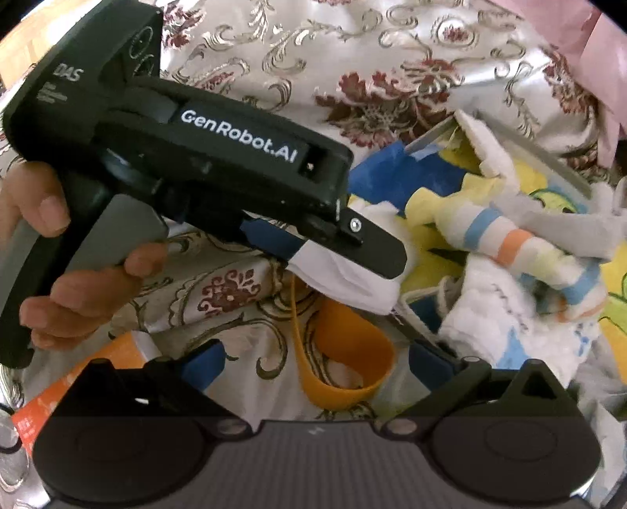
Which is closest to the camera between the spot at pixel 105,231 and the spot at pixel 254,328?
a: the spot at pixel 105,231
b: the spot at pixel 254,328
a
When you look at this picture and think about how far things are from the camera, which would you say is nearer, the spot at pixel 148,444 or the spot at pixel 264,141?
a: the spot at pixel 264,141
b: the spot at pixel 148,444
b
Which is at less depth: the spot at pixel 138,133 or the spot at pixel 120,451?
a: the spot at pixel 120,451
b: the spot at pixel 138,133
a
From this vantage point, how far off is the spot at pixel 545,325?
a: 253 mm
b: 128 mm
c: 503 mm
b
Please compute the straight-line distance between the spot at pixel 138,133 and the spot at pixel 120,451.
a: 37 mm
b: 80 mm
b
